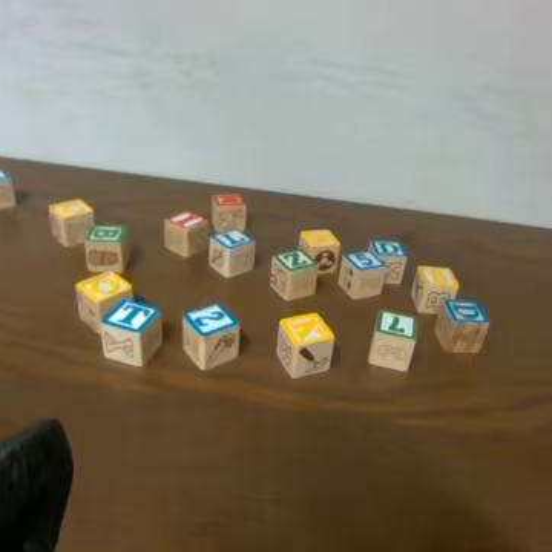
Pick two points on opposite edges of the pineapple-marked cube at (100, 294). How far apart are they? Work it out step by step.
Actual size: about 3.9 cm
Edge pixels: (80, 315), (119, 276)
Size in the image = sqrt((119 - 80)^2 + (315 - 276)^2) = 55 px
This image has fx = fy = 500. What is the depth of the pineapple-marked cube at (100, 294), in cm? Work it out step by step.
Distance = focal length * actual size / size in the image = 500 * 3.9 / 55 = 35.5 cm
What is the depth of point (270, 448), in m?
0.292
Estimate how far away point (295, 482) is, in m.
0.275
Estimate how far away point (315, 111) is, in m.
0.561
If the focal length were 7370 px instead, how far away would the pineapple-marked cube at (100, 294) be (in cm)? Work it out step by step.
Distance = focal length * actual size / size in the image = 7370 * 3.9 / 55 = 522.6 cm
